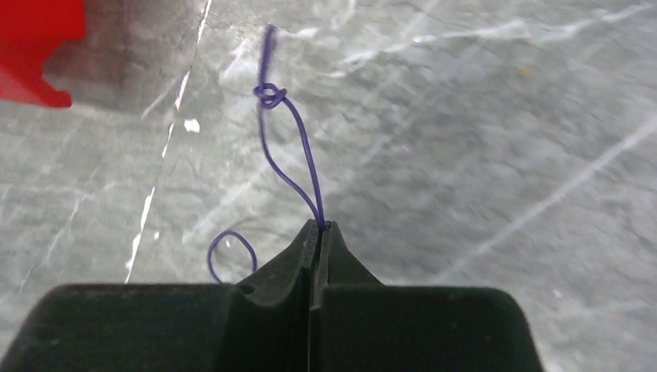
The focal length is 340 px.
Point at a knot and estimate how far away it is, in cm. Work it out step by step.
Location: (270, 100)
Endpoints: (264, 83), (278, 105)
Size in pixels = sqrt((278 - 264)^2 + (105 - 83)^2) = 26 px
Physical size: about 1.1 cm
Distance = focal length * physical size / size in pixels = 340 * 1.1 / 26 = 14.4 cm
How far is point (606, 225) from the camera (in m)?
0.163
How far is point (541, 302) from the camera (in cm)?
17.8
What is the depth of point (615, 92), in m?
0.144
